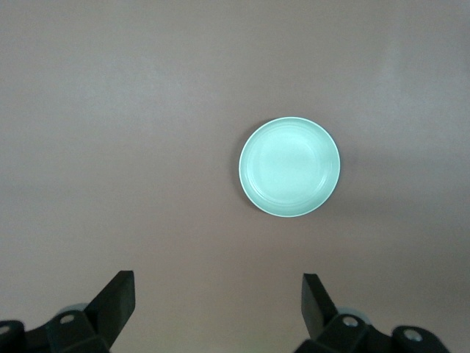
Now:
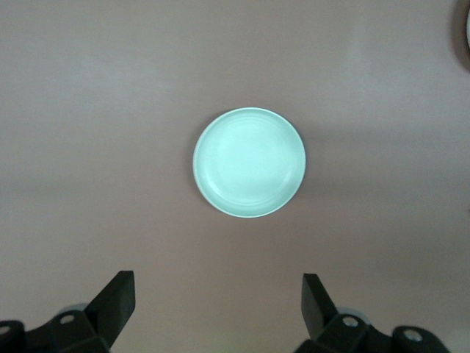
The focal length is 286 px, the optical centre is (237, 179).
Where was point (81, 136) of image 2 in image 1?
[142, 137]
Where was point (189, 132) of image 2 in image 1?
[236, 136]
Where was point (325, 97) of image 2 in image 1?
[360, 109]
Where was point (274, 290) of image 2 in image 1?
hidden
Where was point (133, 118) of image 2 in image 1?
[187, 123]
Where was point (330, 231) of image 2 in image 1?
[361, 234]
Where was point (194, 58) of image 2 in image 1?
[244, 72]
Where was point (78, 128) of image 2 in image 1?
[140, 130]
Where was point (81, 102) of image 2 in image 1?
[145, 108]
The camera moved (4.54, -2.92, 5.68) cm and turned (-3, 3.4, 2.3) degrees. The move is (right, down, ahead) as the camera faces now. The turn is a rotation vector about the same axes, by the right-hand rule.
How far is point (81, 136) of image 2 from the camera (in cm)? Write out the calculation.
Match in image 1: (142, 137)
Lens distortion: small
Corrected for the turn = (142, 137) rotated by (3, -3.4, -2.3) degrees = (120, 125)
Shift in x = 120 - 81 = 39 px
Pixels from centre = 120 - 237 = -117 px
Depth = (focal length * move right - pixels from centre * move ahead) / shift = (286 * 4.54 - (-117) * 5.68) / 39 = (1298.44 - (-664.56)) / 39 = 1963 / 39 = 50.3 cm
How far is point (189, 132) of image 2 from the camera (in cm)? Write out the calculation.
Match in image 1: (236, 136)
Lens distortion: small
Corrected for the turn = (236, 136) rotated by (3, -3.4, -2.3) degrees = (217, 121)
Shift in x = 217 - 189 = 28 px
Pixels from centre = 217 - 237 = -20 px
Depth = (focal length * move right - pixels from centre * move ahead) / shift = (286 * 4.54 - (-20) * 5.68) / 28 = (1298.44 - (-113.6)) / 28 = 1412.04 / 28 = 50.4 cm
